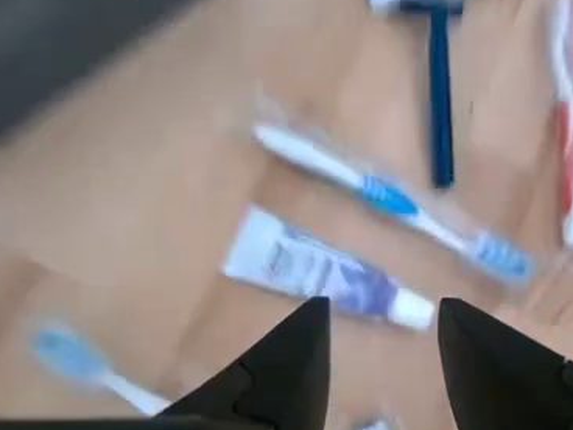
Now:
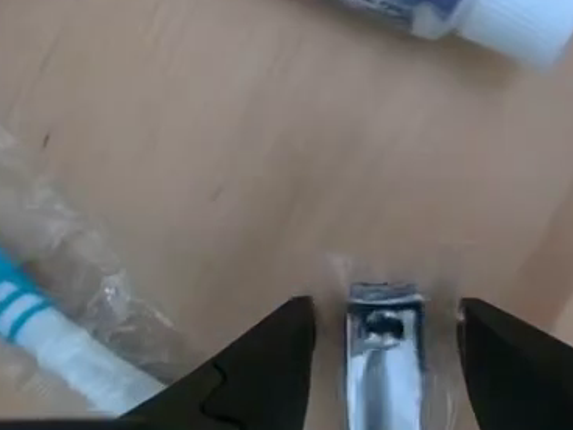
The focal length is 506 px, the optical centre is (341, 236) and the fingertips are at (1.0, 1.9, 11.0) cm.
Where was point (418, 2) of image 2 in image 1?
[373, 312]
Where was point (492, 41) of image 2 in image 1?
[401, 323]
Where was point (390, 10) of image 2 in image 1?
[365, 315]
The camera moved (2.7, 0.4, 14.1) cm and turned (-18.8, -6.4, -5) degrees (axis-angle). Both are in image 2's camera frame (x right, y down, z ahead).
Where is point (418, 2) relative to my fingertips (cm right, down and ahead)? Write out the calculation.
In image 1: (373, 312)
Lens distortion: small
Corrected for the turn = (373, 312) rotated by (18.8, 6.4, 5) degrees = (432, 149)
Shift in y = 149 − 2 = 147 px
Pixels from centre = 149 − 236 = -87 px
Depth = (focal length × move down − pixels from centre × move ahead) ÷ shift = (506 × 0.4 − (-87) × 14.1) ÷ 147 = (202.4 − (-1226.7)) ÷ 147 = 1429.1 ÷ 147 = 9.7 cm
Right of the camera = (x − centre x) × depth ÷ focal length = (418 − 341) × 9.7 ÷ 506 = 1.5 cm
Down from the camera = (y − centre y) × depth ÷ focal length = (2 − 236) × 9.7 ÷ 506 = -4.5 cm
From the fingertips = (right, down, depth) − fingertips = (1.5, -4.5, 9.7) − (1.0, 1.9, 11.0) = (0.5, -6.4, -1.3) cm
Between the fingers? no
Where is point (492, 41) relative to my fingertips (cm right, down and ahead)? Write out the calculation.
In image 1: (401, 323)
Lens distortion: small
Corrected for the turn = (401, 323) rotated by (18.8, 6.4, 5) degrees = (459, 163)
Shift in y = 163 − 41 = 122 px
Pixels from centre = 163 − 236 = -73 px
Depth = (focal length × move down − pixels from centre × move ahead) ÷ shift = (506 × 0.4 − (-73) × 14.1) ÷ 122 = (202.4 − (-1029.3)) ÷ 122 = 1231.7 ÷ 122 = 10.1 cm
Right of the camera = (x − centre x) × depth ÷ focal length = (492 − 341) × 10.1 ÷ 506 = 3.0 cm
Down from the camera = (y − centre y) × depth ÷ focal length = (41 − 236) × 10.1 ÷ 506 = -3.9 cm
From the fingertips = (right, down, depth) − fingertips = (3.0, -3.9, 10.1) − (1.0, 1.9, 11.0) = (2.0, -5.8, -0.9) cm
Between the fingers? no
